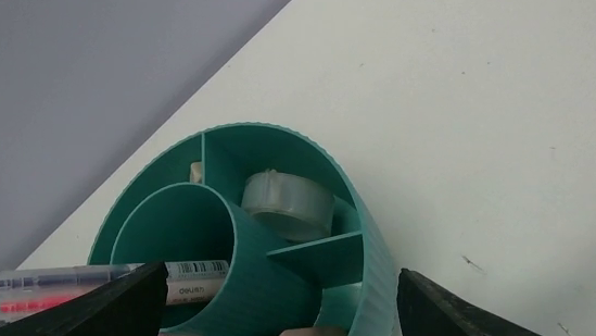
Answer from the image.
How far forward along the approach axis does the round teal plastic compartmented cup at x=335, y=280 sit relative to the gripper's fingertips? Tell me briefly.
Something like 0.039 m.

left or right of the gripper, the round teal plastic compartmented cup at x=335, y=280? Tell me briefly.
Pretty sure it's right.

